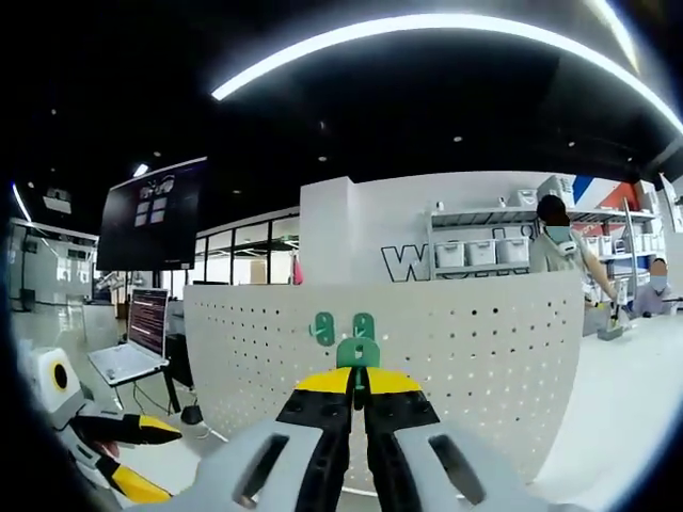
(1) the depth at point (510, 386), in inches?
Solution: 7.7in
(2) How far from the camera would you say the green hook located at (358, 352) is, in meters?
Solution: 0.119m
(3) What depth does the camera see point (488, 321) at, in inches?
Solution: 8.5in
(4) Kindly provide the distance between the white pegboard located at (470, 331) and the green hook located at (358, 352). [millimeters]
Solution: 167mm
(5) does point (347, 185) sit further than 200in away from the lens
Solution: no
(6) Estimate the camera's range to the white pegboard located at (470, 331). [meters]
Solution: 0.221m
